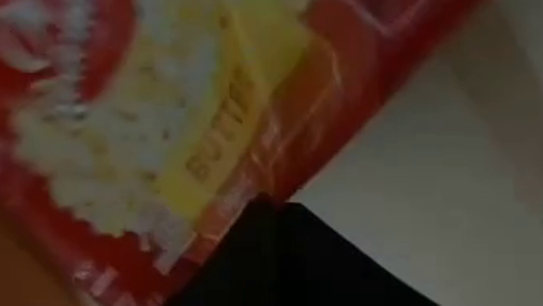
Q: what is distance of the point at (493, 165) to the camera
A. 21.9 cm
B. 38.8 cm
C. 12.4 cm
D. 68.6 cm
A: C. 12.4 cm
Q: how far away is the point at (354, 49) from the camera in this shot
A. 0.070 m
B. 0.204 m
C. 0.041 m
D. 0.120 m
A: D. 0.120 m
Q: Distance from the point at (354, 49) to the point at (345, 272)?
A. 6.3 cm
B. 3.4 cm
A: A. 6.3 cm
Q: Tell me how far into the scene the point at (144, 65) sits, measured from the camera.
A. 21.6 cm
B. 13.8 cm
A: B. 13.8 cm
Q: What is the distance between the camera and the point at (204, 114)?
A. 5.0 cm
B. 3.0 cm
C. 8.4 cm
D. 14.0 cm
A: D. 14.0 cm
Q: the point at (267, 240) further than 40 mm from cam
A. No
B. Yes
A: B. Yes
